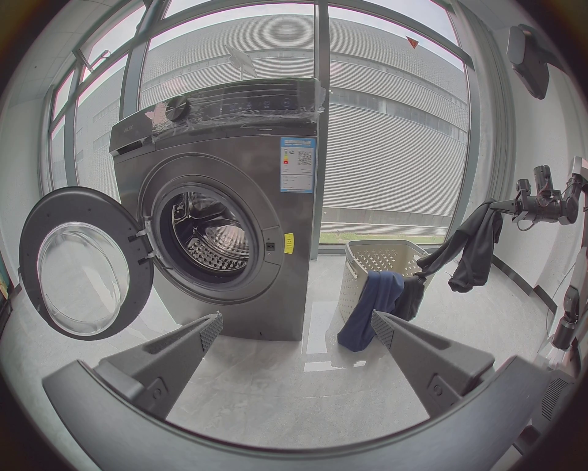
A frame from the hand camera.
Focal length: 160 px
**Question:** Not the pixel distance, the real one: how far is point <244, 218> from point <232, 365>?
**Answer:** about 56.5 cm

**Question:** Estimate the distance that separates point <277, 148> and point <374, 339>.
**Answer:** about 79.7 cm

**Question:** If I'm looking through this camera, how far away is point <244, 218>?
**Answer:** about 35.5 cm

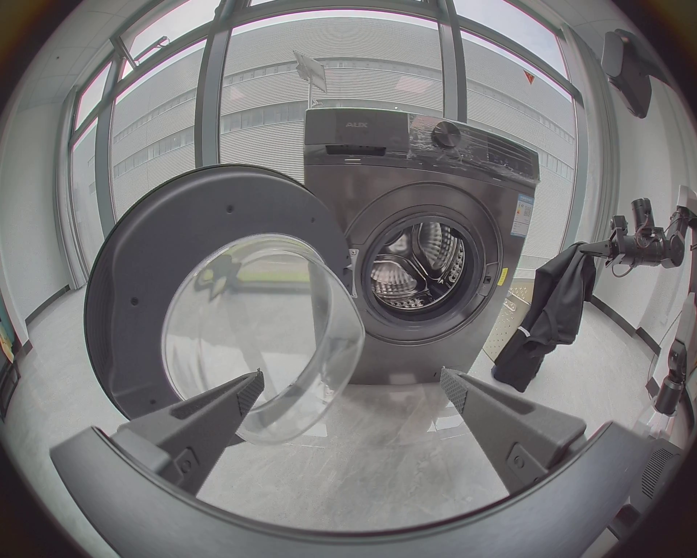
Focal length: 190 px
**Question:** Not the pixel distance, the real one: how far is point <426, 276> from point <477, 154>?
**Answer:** about 53.1 cm

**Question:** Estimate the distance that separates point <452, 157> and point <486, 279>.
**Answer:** about 33.9 cm

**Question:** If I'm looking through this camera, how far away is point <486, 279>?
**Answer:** about 45.6 cm

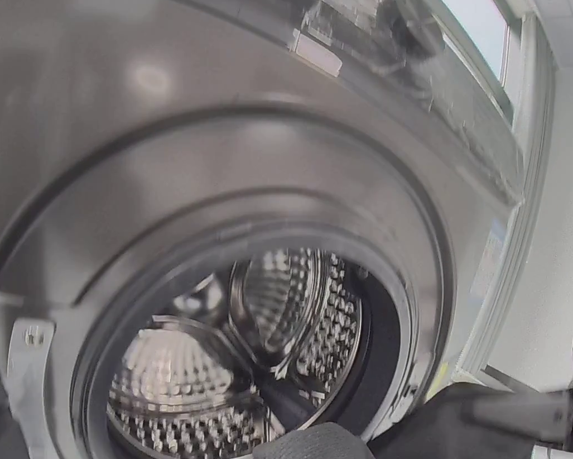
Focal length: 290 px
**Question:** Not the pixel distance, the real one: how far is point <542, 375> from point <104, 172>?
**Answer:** about 247.7 cm

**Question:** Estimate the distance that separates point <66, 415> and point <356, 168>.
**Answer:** about 26.1 cm

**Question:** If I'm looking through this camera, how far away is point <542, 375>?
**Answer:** about 141.7 cm

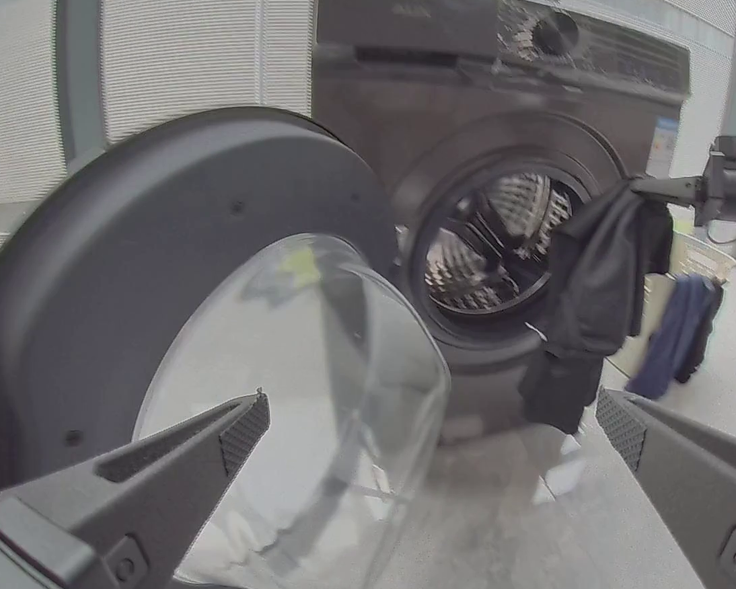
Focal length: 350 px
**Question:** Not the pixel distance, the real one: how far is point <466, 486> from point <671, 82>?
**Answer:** about 82.6 cm

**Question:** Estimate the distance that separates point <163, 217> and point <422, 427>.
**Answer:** about 30.4 cm

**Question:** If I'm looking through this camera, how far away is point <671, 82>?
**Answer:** about 33.4 cm

